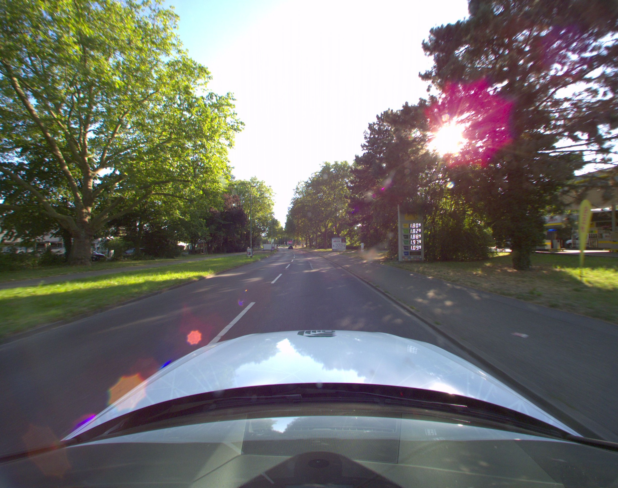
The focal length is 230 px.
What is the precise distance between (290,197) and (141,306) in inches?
2503

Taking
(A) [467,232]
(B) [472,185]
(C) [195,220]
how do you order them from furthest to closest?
(C) [195,220] → (A) [467,232] → (B) [472,185]

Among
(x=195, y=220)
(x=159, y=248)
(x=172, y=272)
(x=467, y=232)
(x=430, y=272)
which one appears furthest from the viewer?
(x=159, y=248)

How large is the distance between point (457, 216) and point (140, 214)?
29940 millimetres

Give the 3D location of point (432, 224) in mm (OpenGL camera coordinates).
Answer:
(8654, 1283, -16796)

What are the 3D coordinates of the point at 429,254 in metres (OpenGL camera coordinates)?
(8.56, -0.88, -17.10)

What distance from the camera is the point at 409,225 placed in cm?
1634

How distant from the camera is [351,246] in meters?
66.5

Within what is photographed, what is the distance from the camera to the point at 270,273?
494 inches

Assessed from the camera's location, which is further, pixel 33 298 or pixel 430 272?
pixel 430 272

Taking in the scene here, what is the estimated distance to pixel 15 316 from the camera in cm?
484

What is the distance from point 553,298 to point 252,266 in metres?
16.7

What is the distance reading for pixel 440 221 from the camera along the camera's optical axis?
653 inches

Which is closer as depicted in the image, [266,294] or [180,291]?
[266,294]

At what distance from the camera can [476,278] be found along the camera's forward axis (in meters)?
8.26

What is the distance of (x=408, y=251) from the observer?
16308 mm

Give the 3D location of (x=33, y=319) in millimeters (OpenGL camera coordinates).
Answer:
(-5723, -1554, -4738)

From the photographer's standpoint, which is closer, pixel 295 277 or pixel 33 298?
pixel 33 298

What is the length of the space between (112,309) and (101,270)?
12.7 m

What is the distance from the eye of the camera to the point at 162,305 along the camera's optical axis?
6.25 meters

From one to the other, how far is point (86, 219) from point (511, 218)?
26383 millimetres

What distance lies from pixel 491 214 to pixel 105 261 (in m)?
31.6

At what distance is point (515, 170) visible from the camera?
9966mm
